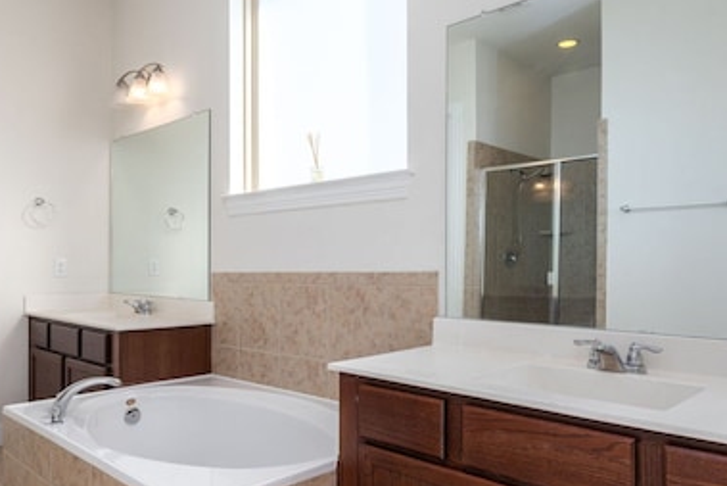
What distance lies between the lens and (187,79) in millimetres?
3185

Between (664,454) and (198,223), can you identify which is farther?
(198,223)

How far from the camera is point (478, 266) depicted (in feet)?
6.53

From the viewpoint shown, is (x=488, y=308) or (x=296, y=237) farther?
(x=296, y=237)

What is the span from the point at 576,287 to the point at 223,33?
213 centimetres

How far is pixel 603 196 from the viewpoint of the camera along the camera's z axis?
5.71ft

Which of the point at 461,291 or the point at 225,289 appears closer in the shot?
the point at 461,291

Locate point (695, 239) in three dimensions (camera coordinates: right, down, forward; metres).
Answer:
(0.86, -0.01, 1.57)

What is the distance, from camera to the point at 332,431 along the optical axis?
7.12 ft

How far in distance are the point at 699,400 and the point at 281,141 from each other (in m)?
2.14

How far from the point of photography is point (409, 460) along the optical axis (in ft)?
4.87

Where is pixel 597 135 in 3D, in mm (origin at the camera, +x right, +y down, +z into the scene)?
(675, -309, 1754)

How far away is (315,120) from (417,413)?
5.37 ft

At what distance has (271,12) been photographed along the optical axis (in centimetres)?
293

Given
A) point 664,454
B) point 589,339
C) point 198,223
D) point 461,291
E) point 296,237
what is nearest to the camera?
point 664,454

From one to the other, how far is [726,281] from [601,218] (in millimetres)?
356

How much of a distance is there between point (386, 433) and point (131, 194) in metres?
2.66

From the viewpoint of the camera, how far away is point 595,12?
5.80 feet

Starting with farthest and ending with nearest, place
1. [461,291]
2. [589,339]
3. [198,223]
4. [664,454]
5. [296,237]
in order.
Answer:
[198,223] → [296,237] → [461,291] → [589,339] → [664,454]

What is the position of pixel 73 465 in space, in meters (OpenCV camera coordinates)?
(-0.90, 0.69, 1.80)

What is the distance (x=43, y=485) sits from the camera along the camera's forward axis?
6.45ft

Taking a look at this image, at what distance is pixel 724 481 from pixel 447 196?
4.04 ft

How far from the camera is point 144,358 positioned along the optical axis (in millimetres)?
2712
